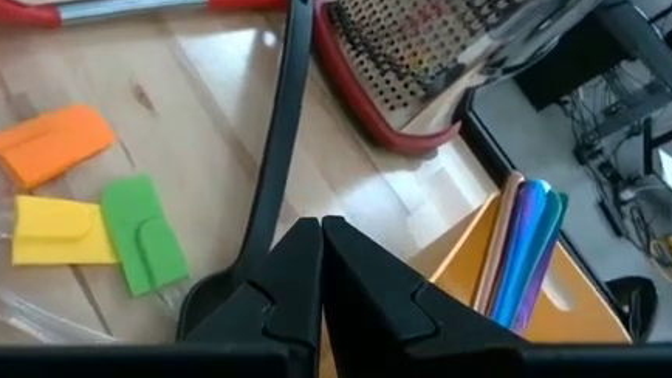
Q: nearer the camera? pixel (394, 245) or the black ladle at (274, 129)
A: the black ladle at (274, 129)
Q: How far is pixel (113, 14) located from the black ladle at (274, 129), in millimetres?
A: 121 mm
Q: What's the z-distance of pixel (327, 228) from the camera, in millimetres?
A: 100 mm
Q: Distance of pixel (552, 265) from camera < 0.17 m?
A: no
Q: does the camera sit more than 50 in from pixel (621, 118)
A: yes
